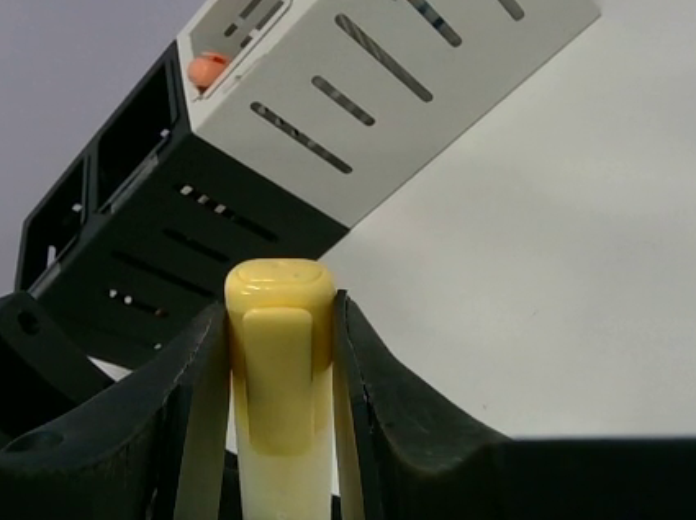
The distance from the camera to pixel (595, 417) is 271 millimeters.
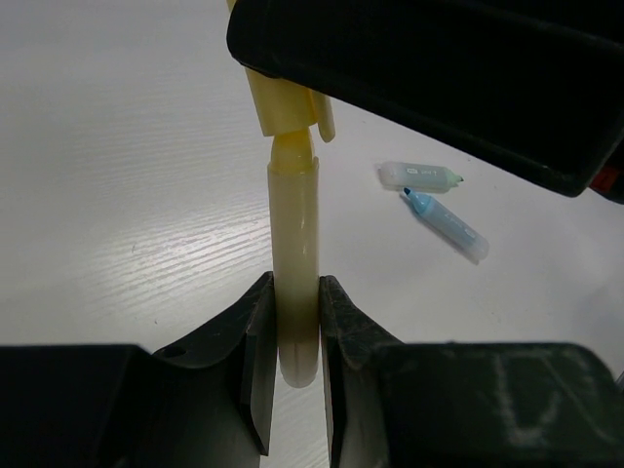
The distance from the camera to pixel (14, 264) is 207 millimeters.
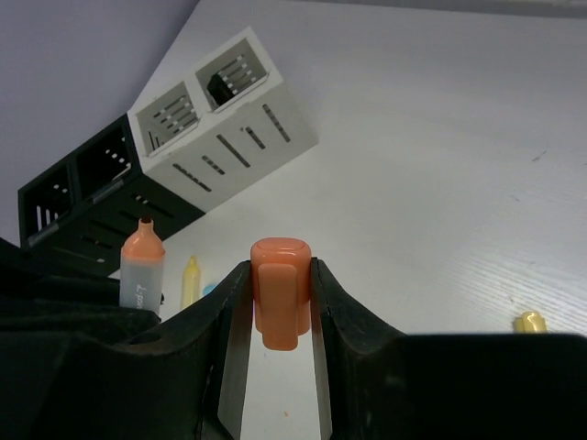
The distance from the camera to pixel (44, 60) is 551 millimeters.
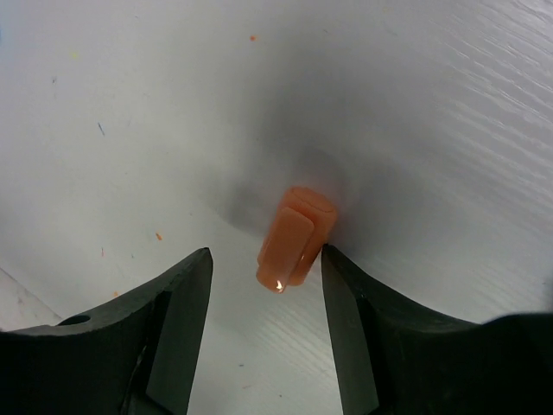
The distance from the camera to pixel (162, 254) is 194 millimeters.
